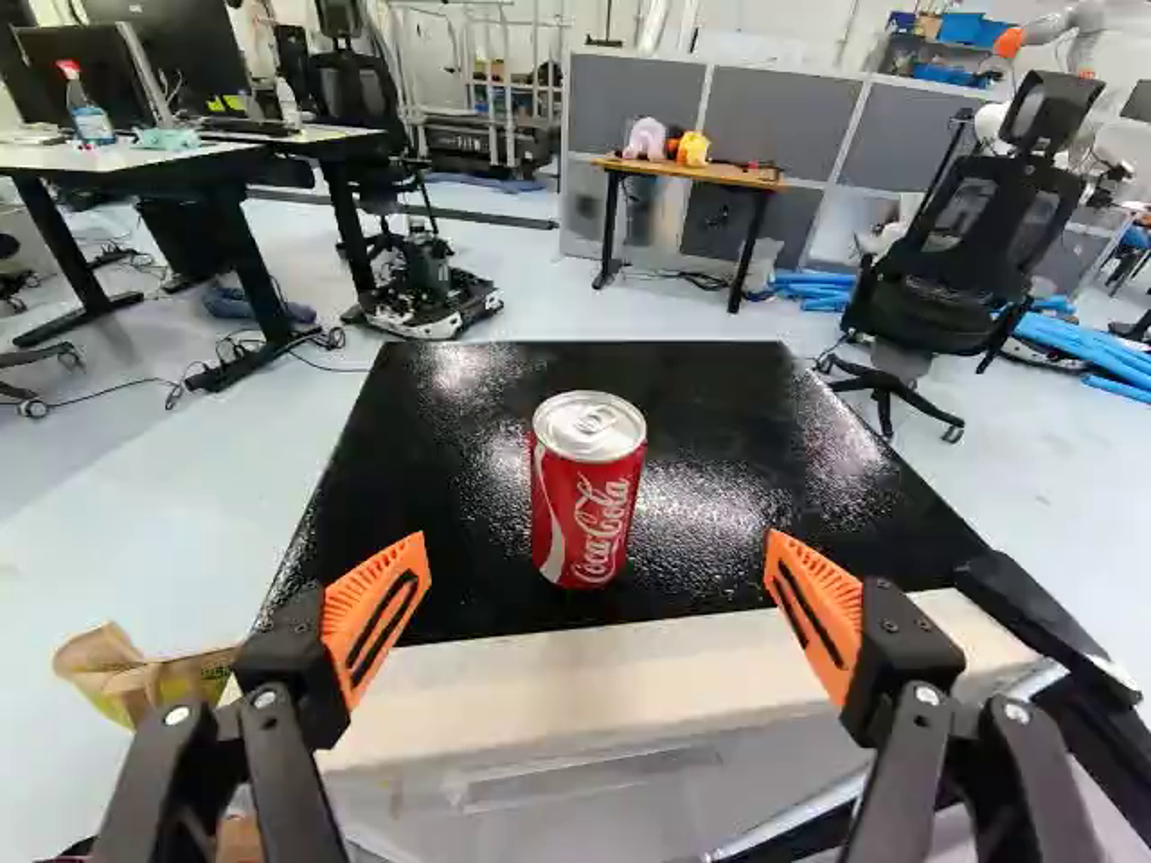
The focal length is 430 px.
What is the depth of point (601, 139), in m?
2.721
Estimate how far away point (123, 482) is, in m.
1.297
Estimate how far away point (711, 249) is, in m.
2.891
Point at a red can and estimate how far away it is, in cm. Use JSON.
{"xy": [588, 435], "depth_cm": 19.9}
